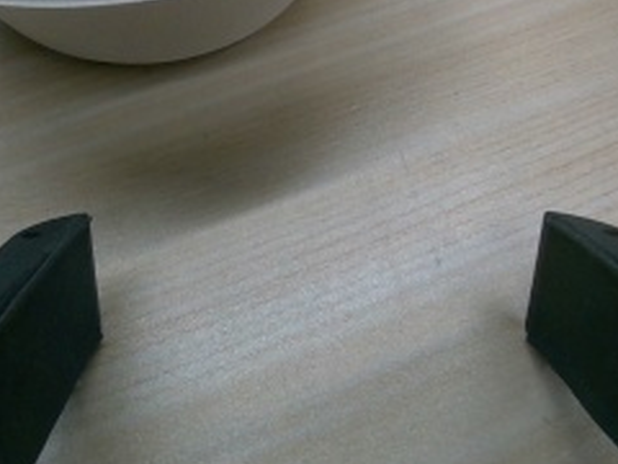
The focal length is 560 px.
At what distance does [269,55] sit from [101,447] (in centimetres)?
9.2

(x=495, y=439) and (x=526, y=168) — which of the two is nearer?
(x=495, y=439)

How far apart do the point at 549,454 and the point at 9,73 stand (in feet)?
0.446

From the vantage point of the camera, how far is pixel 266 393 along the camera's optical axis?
9.8 cm

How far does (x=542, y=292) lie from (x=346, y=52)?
0.074 metres

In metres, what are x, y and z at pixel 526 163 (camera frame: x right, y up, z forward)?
(0.047, 0.015, 0.123)

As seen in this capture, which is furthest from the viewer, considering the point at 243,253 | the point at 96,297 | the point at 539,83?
the point at 539,83

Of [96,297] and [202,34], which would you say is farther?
[202,34]

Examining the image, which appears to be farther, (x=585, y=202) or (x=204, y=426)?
(x=585, y=202)

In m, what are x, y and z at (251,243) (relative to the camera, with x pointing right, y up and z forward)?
(-0.012, -0.002, 0.110)

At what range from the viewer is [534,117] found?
12.9 cm

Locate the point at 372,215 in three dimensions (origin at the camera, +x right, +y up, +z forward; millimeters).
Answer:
(13, 4, 115)

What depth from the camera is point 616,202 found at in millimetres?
120

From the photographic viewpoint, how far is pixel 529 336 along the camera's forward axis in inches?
4.10

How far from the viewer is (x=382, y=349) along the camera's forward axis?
0.103m

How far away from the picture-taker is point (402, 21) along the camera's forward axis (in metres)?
0.140

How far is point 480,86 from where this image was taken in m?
0.132

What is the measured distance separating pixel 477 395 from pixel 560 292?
26 mm

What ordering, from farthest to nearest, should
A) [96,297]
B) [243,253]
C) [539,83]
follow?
[539,83] > [243,253] > [96,297]

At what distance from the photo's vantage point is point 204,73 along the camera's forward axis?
129mm

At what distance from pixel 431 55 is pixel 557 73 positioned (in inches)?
1.18

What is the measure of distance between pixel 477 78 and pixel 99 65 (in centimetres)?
9.0

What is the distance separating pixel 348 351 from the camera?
0.336 ft
